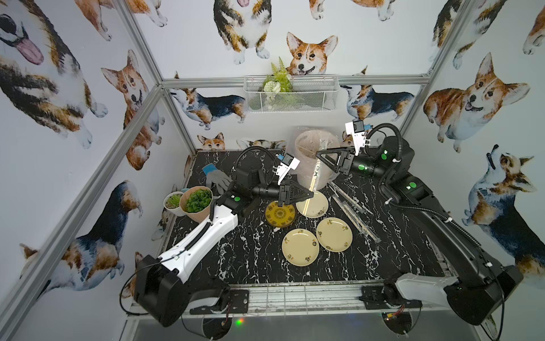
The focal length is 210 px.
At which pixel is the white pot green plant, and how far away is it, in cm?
(171, 200), 90.9 cm
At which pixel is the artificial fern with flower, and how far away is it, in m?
(278, 89), 0.830 m
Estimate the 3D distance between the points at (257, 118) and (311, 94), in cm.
38.2
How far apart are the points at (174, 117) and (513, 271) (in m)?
1.26
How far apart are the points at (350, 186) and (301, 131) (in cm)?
37.9
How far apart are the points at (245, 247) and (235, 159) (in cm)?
51.2
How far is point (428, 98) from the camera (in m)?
1.00
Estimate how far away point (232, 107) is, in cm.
107.9
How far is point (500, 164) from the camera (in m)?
0.68
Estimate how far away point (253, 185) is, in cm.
58.1
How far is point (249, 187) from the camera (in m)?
0.56
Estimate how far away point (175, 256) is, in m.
0.43
